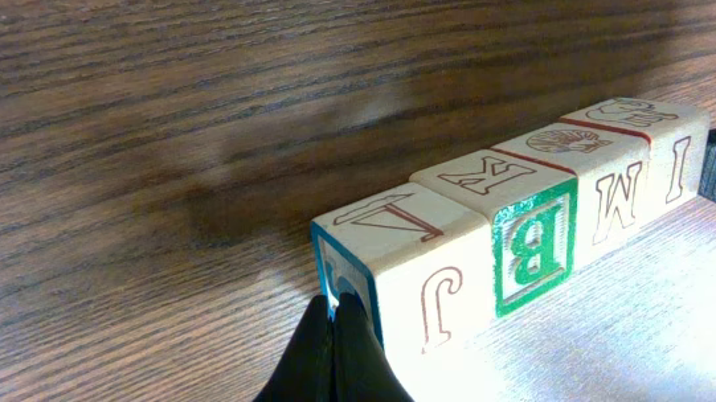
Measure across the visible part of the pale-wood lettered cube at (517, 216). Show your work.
Actual span: about 4.0 cm
Edge pixels: (476, 152), (559, 281)
Span in pixels = sqrt((559 - 476)^2 + (281 - 152)^2) = 153 px
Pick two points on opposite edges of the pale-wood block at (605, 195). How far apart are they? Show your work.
Actual span: about 3.8 cm
Edge pixels: (555, 125), (632, 234)
Span in pixels = sqrt((632 - 555)^2 + (234 - 125)^2) = 133 px
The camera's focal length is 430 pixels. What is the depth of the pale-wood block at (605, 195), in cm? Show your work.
Distance from the camera = focal length * actual span / span in pixels = 430 * 3.8 / 133 = 12.3 cm
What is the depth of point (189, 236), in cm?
9.5
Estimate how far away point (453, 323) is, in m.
0.096
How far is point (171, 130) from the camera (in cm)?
8.7
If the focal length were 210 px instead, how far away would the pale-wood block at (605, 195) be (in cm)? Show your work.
Distance from the camera = focal length * actual span / span in pixels = 210 * 3.8 / 133 = 6.0 cm
